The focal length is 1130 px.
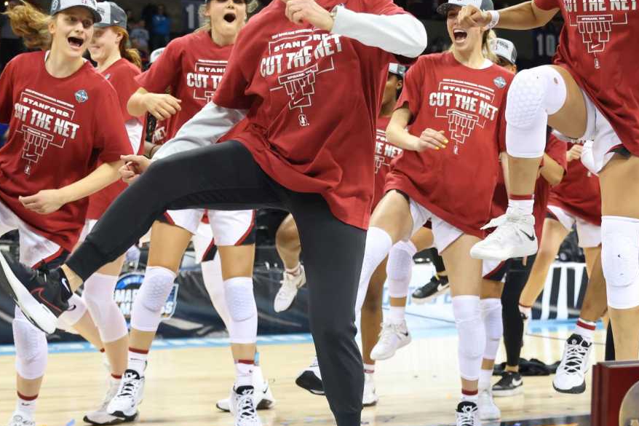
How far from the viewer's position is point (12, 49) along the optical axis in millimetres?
16616

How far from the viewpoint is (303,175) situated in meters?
3.49

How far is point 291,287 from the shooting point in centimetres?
606

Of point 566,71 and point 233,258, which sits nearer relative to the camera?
point 566,71

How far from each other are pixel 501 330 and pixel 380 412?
835 millimetres

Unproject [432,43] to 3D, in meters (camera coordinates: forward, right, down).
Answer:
(22.81, 2.30, -3.44)

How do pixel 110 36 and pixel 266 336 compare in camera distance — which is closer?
pixel 110 36

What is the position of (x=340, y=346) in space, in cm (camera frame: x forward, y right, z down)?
(348, 7, 41)

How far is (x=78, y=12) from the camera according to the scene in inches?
192

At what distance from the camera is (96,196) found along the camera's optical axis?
554 centimetres

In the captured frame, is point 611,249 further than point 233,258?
No

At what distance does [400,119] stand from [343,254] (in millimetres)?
1932

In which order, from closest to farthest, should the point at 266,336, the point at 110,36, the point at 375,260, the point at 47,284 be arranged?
the point at 47,284, the point at 375,260, the point at 110,36, the point at 266,336

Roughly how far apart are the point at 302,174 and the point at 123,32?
293cm

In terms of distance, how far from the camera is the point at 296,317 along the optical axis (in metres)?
10.6

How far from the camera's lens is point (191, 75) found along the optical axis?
557cm

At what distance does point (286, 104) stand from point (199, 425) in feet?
6.97

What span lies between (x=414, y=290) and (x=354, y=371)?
6248 millimetres

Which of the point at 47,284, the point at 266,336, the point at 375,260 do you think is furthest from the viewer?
the point at 266,336

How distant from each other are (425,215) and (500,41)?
1.22 metres

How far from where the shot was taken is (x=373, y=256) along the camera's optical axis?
512cm

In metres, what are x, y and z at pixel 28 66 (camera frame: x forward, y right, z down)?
(4.91, -1.24, -0.63)

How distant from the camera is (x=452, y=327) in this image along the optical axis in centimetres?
1124
